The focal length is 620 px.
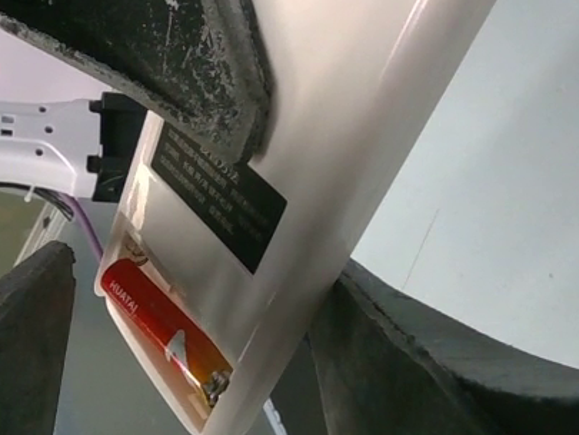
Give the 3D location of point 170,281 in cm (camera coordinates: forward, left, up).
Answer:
(13.4, 2.6, -1.4)

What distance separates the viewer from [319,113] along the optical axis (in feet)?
0.32

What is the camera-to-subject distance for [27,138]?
412 mm

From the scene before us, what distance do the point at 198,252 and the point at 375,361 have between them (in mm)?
44

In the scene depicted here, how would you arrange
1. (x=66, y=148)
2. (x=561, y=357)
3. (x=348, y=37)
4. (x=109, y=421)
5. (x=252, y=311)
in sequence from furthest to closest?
(x=109, y=421) > (x=66, y=148) > (x=561, y=357) > (x=252, y=311) > (x=348, y=37)

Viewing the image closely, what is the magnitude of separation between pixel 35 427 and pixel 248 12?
0.08 meters

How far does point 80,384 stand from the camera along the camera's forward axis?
2.356ft

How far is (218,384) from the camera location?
0.412 ft

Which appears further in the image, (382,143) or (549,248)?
(549,248)

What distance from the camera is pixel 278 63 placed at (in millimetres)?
101

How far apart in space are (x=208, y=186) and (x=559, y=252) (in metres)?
0.28

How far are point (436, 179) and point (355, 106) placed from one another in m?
0.33

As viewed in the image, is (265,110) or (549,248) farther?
(549,248)

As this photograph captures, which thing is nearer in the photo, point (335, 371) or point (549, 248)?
point (335, 371)

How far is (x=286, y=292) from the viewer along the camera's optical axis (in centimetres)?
11.1

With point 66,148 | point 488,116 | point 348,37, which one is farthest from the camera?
point 66,148

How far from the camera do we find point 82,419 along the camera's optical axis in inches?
27.48

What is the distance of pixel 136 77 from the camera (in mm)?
117

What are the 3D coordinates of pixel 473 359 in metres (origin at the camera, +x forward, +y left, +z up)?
(0.082, -0.022, -0.017)

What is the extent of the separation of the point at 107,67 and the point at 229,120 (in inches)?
1.29

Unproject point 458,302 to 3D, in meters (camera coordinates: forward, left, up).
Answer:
(0.390, -0.098, -0.050)

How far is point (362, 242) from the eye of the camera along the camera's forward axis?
1.472ft
